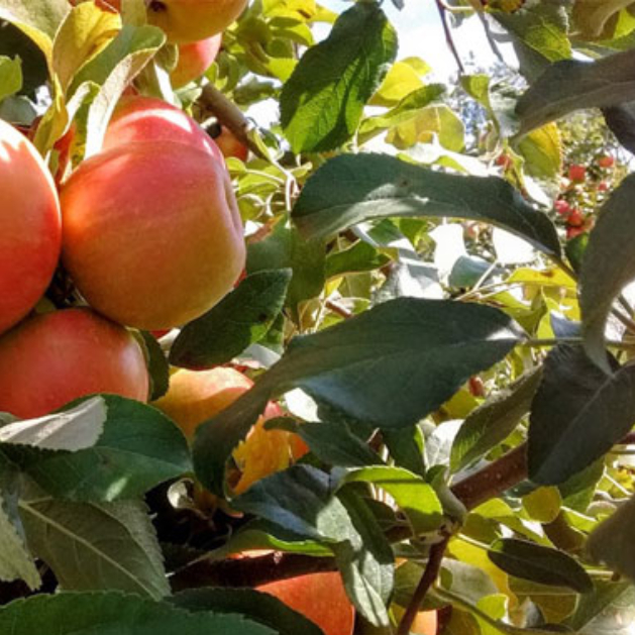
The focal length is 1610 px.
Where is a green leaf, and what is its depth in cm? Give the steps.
Position in the image: (368, 371)
Opposite edges: (194, 441), (509, 318)
Span in the image = sqrt((509 - 194)^2 + (441 - 318)^2) = 338 px
Actual span ≈ 9.5 cm
Distance from the camera = focal length * actual span / span in the image = 1610 * 9.5 / 338 = 45.3 cm
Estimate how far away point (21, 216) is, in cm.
49.5
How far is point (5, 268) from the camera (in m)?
0.493
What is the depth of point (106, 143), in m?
0.541
